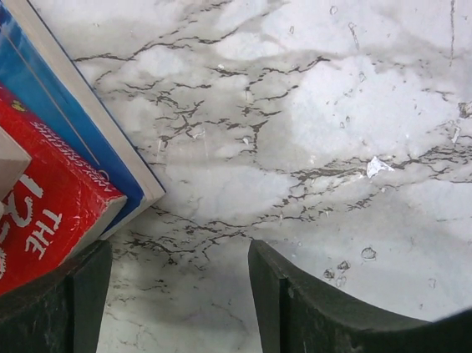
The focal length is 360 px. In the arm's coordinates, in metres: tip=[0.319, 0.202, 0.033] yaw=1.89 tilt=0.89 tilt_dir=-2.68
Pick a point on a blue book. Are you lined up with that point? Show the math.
Blue book: pixel (0, 32)
Spot straight below the gripper: (186, 242)
Error right in the picture ~ -0.065 m
Error up in the picture ~ 0.086 m
Picture right, in the arm's axes = (cos(yaw), sin(yaw)) = (cos(1.89), sin(1.89)) = (-0.314, 0.949)
Picture up, in the arm's axes = (-sin(yaw), cos(yaw)) = (-0.949, -0.314)
Move = error right * picture right + error up * picture up = -0.065 * (-0.314, 0.949) + 0.086 * (-0.949, -0.314) = (-0.061, -0.089) m
Goal = tip + move = (0.319, 0.202) + (-0.061, -0.089) = (0.258, 0.113) m
Distance to move = sqrt((-0.061)**2 + (-0.089)**2) = 0.108 m
Lined up (within 0.02 m)? 0.108 >= 0.02, so no
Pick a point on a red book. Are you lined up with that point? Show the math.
Red book: pixel (64, 202)
Spot straight below the gripper: (186, 242)
Error right in the picture ~ -0.034 m
Error up in the picture ~ 0.019 m
Picture right, in the arm's axes = (cos(yaw), sin(yaw)) = (cos(1.89), sin(1.89)) = (-0.314, 0.949)
Picture up, in the arm's axes = (-sin(yaw), cos(yaw)) = (-0.949, -0.314)
Move = error right * picture right + error up * picture up = -0.034 * (-0.314, 0.949) + 0.019 * (-0.949, -0.314) = (-0.007, -0.038) m
Goal = tip + move = (0.319, 0.202) + (-0.007, -0.038) = (0.312, 0.164) m
Distance to move = sqrt((-0.007)**2 + (-0.038)**2) = 0.039 m
Lined up (within 0.02 m)? 0.039 >= 0.02, so no
